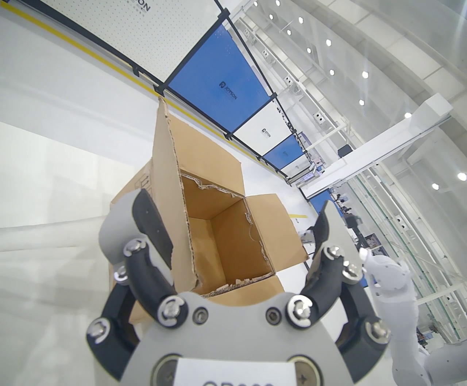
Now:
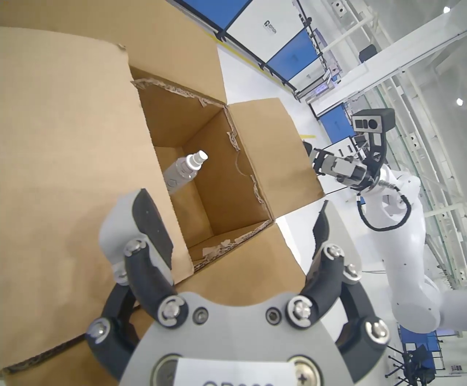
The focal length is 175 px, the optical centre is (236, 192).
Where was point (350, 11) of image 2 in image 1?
[328, 120]
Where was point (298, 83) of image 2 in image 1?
[288, 172]
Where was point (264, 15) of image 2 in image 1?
[261, 125]
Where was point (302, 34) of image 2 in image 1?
[290, 138]
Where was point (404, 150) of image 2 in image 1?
[394, 231]
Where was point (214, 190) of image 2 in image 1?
[231, 251]
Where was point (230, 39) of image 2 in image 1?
[235, 138]
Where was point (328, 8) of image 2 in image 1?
[310, 117]
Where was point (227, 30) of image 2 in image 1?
[234, 133]
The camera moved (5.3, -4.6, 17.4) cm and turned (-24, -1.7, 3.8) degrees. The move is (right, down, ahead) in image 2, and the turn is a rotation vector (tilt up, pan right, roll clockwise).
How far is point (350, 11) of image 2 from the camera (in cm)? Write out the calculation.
In image 1: (328, 120)
Lens distortion: too large to triangulate
Depth by eye ≈ 468.8 cm
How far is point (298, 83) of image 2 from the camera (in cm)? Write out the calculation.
In image 1: (288, 172)
Lens distortion: small
Corrected for the turn = (288, 172) rotated by (24, 1.7, -3.8) degrees = (298, 84)
Parallax in y = 84 - 83 = 1 px, too small to triangulate
Depth by eye ≈ 439.6 cm
